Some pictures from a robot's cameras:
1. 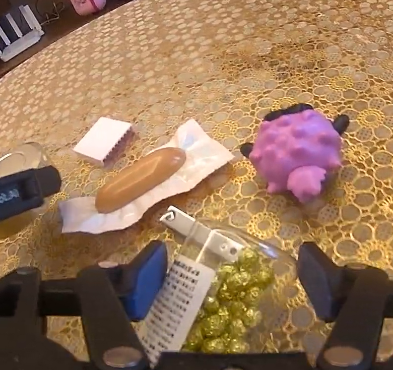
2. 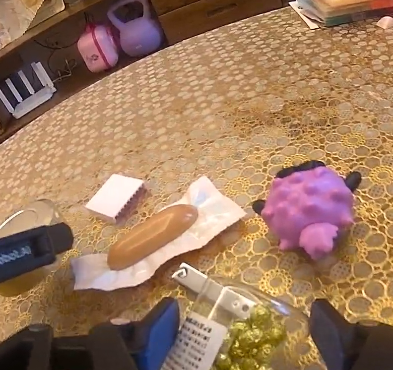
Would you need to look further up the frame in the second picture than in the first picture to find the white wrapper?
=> no
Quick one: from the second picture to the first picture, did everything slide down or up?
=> up
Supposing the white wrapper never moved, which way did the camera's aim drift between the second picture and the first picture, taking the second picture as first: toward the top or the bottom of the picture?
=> the bottom
